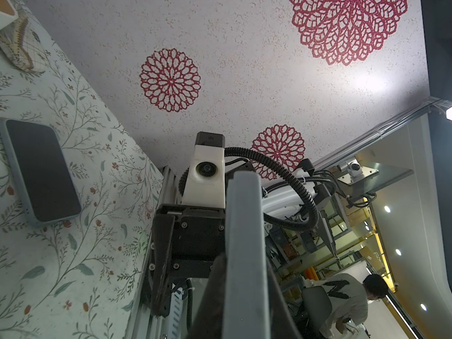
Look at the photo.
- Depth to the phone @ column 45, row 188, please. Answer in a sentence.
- The range from the camera to the phone @ column 45, row 188 is 31.3 centimeters.
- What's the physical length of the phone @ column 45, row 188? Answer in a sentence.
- Measured end to end, the phone @ column 45, row 188 is approximately 15.1 centimeters.
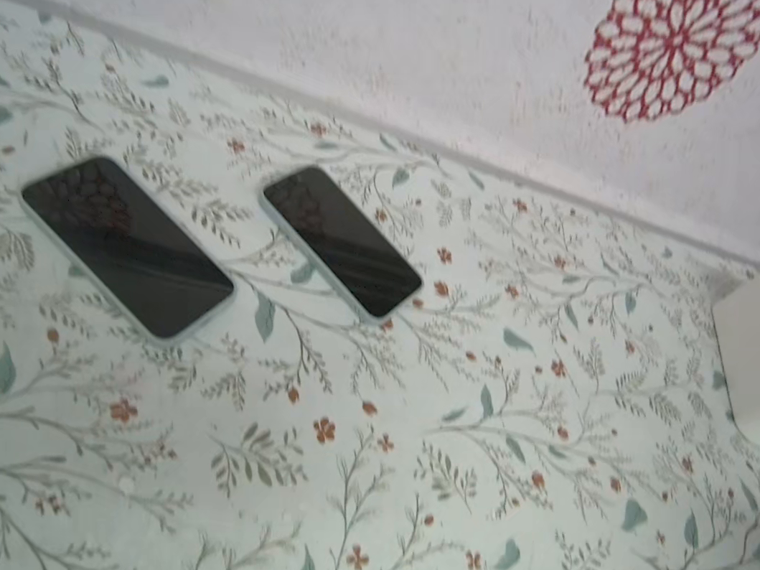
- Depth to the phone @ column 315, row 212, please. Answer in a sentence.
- The range from the camera to the phone @ column 315, row 212 is 41.2 centimeters.
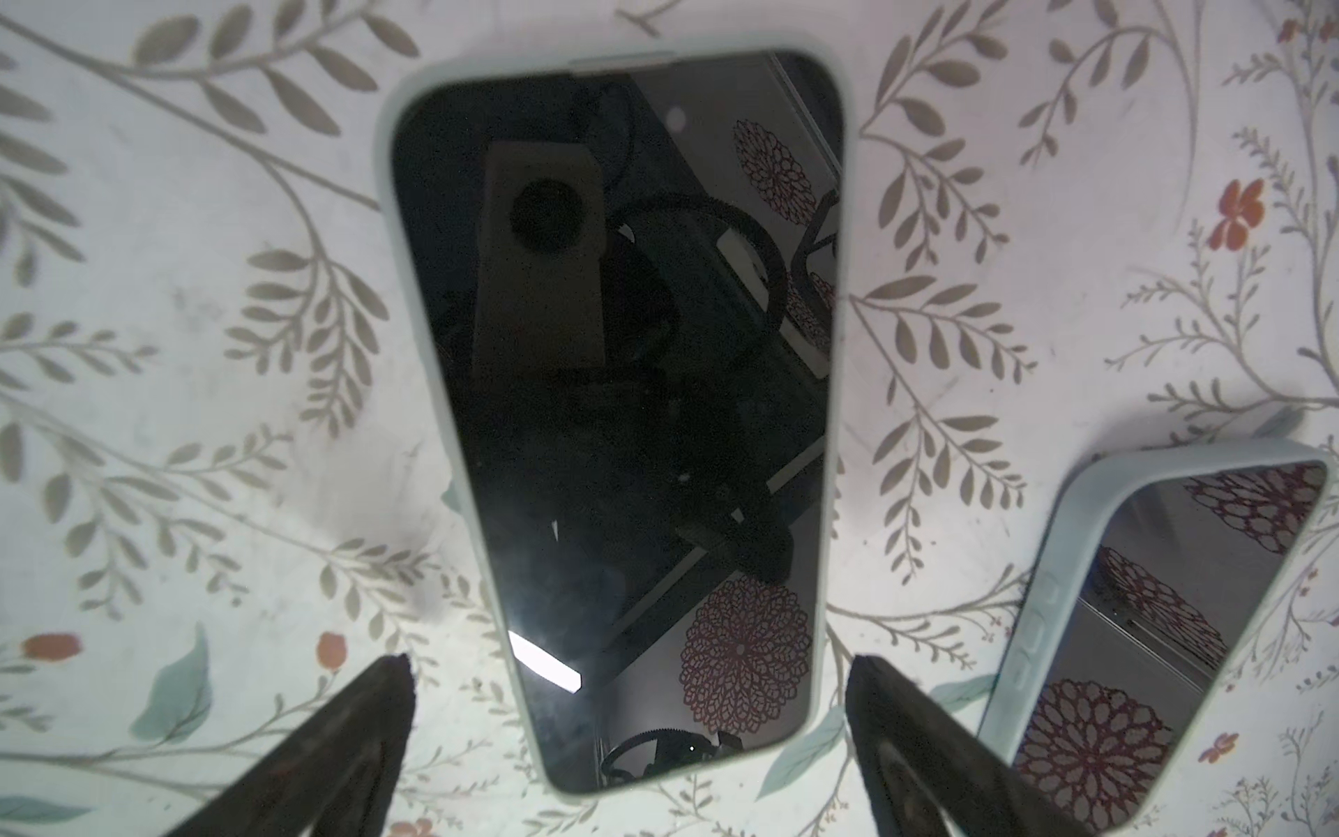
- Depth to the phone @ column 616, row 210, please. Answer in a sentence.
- The range from the camera to the phone @ column 616, row 210 is 8.4 centimeters.
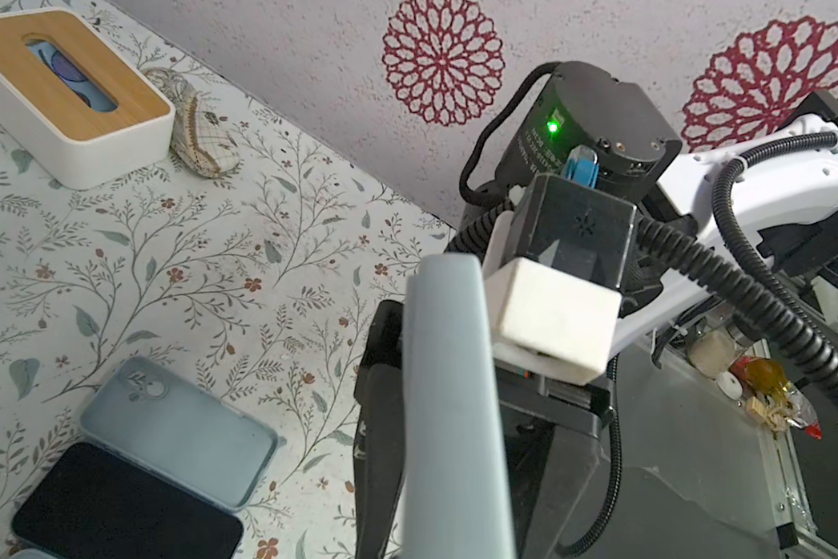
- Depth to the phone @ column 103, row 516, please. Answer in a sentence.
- The range from the camera to the phone @ column 103, row 516 is 39.8 centimeters.
